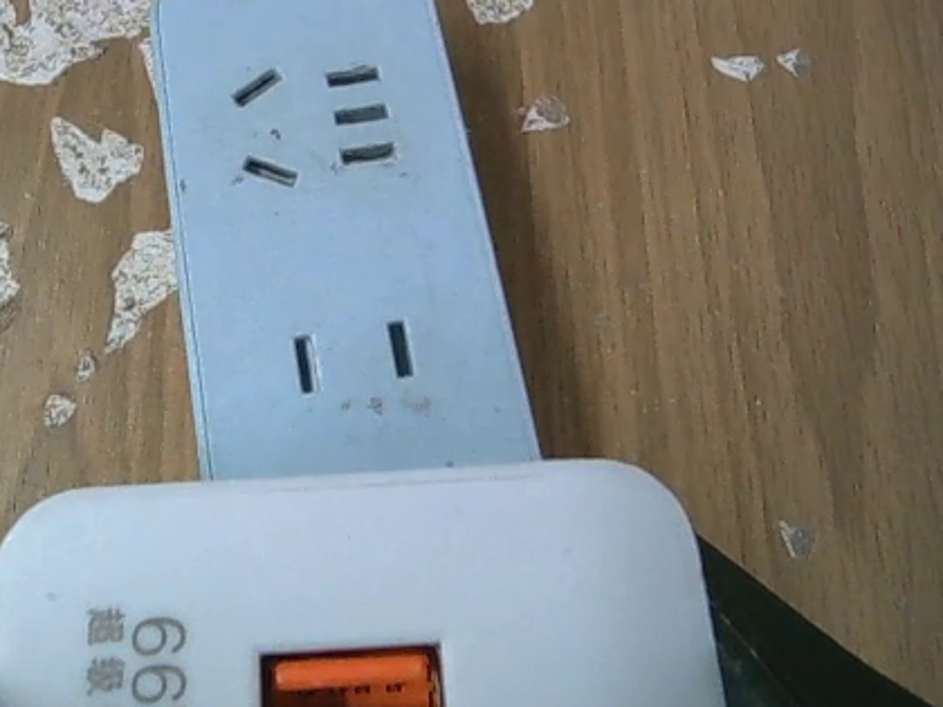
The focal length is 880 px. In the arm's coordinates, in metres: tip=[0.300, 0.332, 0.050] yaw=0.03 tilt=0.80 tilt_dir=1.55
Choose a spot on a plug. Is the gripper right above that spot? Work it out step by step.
Plug: pixel (344, 304)
Where the gripper would land: (349, 547)
Error right in the picture ≈ 0.000 m
Error up in the picture ≈ 0.031 m
Picture right, in the arm's axes = (cos(yaw), sin(yaw)) = (cos(0.03), sin(0.03)) = (1.000, 0.030)
Picture up, in the arm's axes = (-sin(yaw), cos(yaw)) = (-0.030, 1.000)
Move = error right × picture right + error up × picture up = 0.000 × (1.000, 0.030) + 0.031 × (-0.030, 1.000) = (-0.001, 0.031) m
New position = tip + move = (0.300, 0.332) + (-0.001, 0.031) = (0.299, 0.363) m
Distance to move = √((-0.001)² + 0.031²) = 0.031 m
Lined up (within 0.02 m)? 0.031 ≥ 0.02, so no
